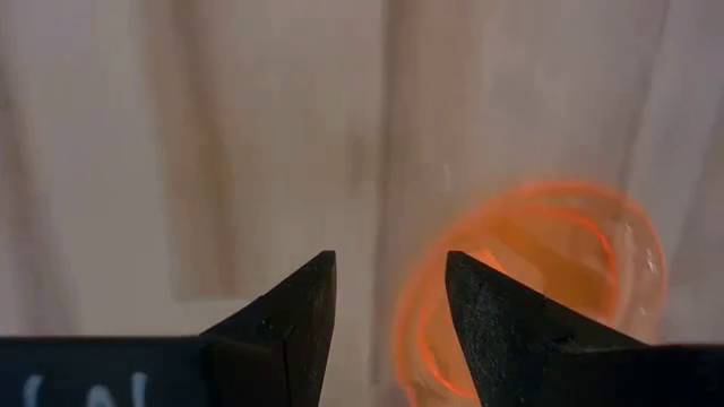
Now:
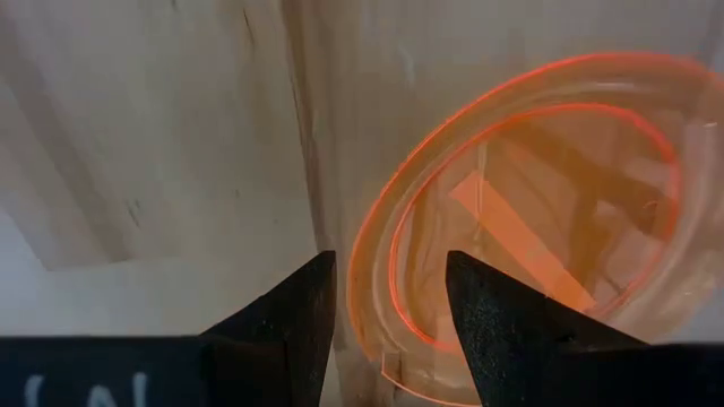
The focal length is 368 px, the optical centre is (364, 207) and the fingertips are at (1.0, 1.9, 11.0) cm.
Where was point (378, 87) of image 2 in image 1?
[428, 187]
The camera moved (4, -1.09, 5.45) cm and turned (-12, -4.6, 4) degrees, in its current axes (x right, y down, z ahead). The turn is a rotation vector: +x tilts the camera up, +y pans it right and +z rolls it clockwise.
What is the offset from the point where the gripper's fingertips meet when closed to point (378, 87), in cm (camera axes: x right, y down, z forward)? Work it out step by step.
In image 1: (428, 187)
Lens distortion: small
With the camera's turn undone = (428, 187) rotated by (12, 4.6, -4) degrees = (457, 101)
Parallax in x = 457 - 378 = 79 px
Pixels from centre = 457 - 364 = 93 px
Depth = (focal length * move right - pixels from centre * move ahead) / parallax = (368 * 4 - 93 * 5.45) / 79 = (1472 - 506.85) / 79 = 965.15 / 79 = 12.2 cm
Right of the camera = (x - centre x) * depth / focal length = (378 - 364) * 12.2 / 368 = 0.5 cm
Down from the camera = (y - centre y) * depth / focal length = (87 - 207) * 12.2 / 368 = -4.0 cm
Offset = (right, down, depth) - fingertips = (0.5, -4.0, 12.2) - (1.0, 1.9, 11.0) = (-0.5, -5.9, 1.2) cm
Between the fingers? no
